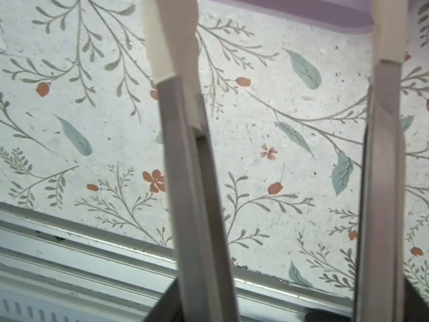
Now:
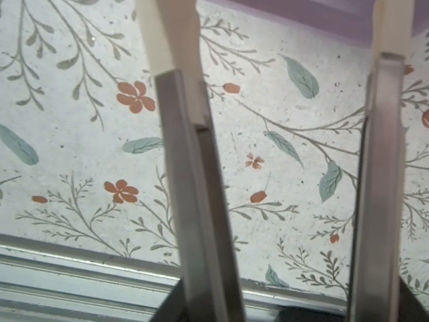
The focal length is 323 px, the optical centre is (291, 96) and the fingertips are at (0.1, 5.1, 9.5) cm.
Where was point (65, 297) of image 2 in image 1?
[113, 284]
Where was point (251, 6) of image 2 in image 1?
[255, 5]
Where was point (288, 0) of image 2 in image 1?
out of view
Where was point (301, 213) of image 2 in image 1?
[317, 206]
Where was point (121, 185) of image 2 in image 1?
[156, 174]
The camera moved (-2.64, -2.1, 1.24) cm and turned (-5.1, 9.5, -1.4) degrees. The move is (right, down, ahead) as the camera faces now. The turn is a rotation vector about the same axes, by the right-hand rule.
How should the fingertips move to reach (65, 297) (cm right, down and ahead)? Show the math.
Match in image 1: (113, 284)
Lens distortion: small
Corrected for the turn = (113, 284) rotated by (5.1, -9.5, 1.4) degrees = (42, 261)
Shift in y = 261 - 297 = -36 px
Pixels from centre = 261 - 96 = 165 px
Depth = (focal length * move down - pixels from centre * move ahead) / shift = (323 * (-2.1) - 165 * 1.24) / (-36) = (-678.3 - 204.6) / (-36) = -882.9 / (-36) = 24.5 cm
Right of the camera: about -17.3 cm
Down from the camera: about 14.3 cm
From the fingertips = (right, down, depth) - fingertips = (-17.3, 14.3, 24.5) - (0.1, 5.1, 9.5) = (-17.4, 9.2, 15.0) cm
Would the fingertips close on that exact spot? no
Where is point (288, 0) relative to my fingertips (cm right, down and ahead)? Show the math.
Match in image 1: out of view, so can't triangulate
Depth: about 13.8 cm
Right of the camera: about -0.1 cm
Down from the camera: about -3.8 cm
From the fingertips = (right, down, depth) - fingertips = (-0.1, -3.8, 13.8) - (0.1, 5.1, 9.5) = (-0.2, -8.9, 4.3) cm
Would the fingertips close on that exact spot? no
